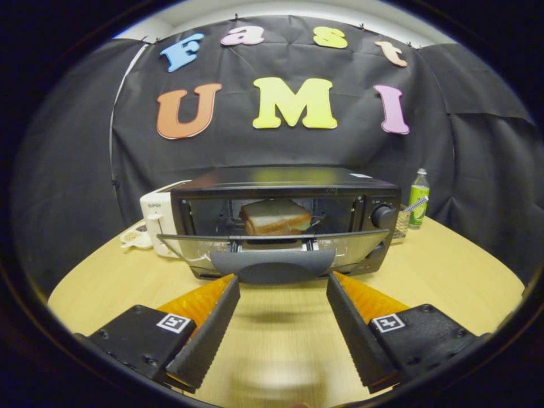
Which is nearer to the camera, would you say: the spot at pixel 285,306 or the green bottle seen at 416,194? the spot at pixel 285,306
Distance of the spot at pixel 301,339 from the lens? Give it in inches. 6 inches
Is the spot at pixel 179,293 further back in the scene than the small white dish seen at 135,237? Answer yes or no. no
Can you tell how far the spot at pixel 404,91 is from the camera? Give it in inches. 26 inches
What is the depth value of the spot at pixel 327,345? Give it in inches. 6 inches
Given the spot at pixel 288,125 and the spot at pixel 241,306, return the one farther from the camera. the spot at pixel 288,125
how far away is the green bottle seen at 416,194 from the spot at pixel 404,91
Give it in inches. 32 inches
